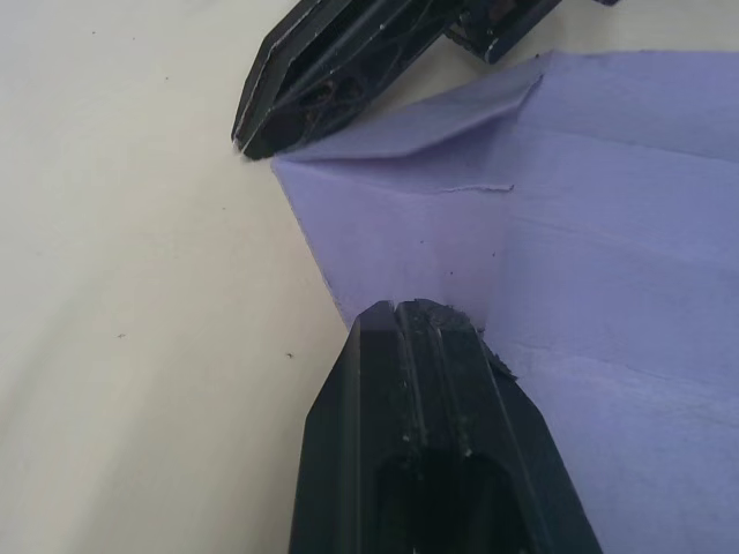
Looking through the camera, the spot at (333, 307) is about 10 cm away.
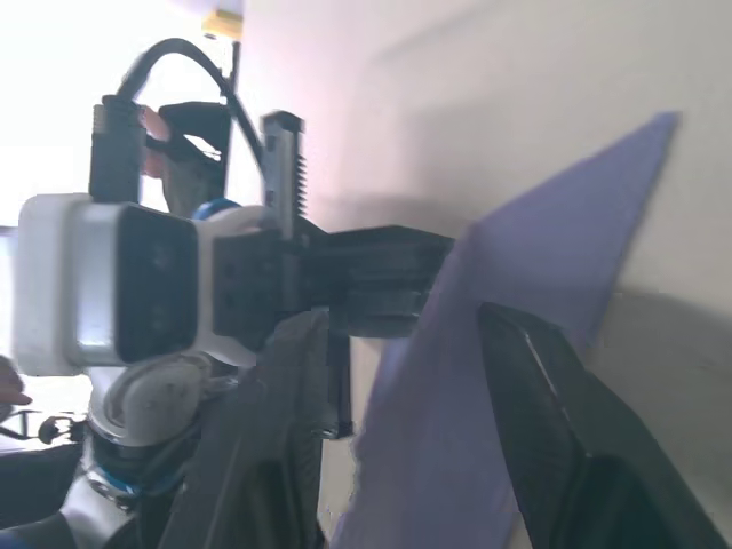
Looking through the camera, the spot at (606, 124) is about 10 cm away.
